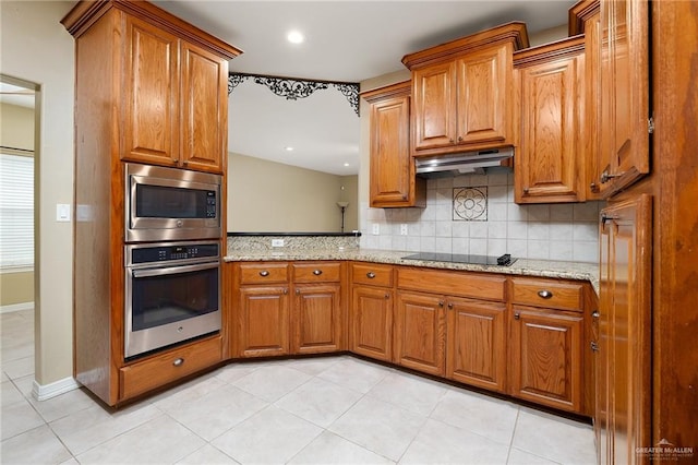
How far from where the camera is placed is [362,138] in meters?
3.35

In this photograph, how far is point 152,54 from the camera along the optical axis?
80.4 inches

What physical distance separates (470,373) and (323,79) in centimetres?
296

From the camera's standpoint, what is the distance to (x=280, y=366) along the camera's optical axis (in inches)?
103

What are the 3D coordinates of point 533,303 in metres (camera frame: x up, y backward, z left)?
(-0.43, -1.97, -1.11)

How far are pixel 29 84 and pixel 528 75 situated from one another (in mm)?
3217

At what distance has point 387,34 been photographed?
2.55 metres

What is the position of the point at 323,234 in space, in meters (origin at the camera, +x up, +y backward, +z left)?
(-0.02, -3.26, 0.26)

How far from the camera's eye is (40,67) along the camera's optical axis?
2.05 meters

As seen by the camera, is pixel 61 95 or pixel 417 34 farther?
pixel 417 34

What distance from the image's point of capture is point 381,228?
3.24 m

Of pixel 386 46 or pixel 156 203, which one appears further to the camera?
pixel 386 46

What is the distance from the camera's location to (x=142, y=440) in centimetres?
171

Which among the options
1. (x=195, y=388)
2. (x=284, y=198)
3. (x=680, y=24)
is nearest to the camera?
(x=680, y=24)

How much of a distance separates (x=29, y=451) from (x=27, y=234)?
12.2 feet

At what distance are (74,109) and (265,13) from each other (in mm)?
1446

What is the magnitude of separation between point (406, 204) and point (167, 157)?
1.80 m

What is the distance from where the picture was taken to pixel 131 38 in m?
1.95

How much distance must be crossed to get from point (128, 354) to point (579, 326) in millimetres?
2627

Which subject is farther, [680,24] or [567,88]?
[567,88]

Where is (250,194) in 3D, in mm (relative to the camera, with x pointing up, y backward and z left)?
(781, -6785, 2049)

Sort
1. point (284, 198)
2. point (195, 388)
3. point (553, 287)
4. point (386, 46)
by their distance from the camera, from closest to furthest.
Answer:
point (553, 287)
point (195, 388)
point (386, 46)
point (284, 198)

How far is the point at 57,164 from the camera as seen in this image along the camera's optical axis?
2.13 meters
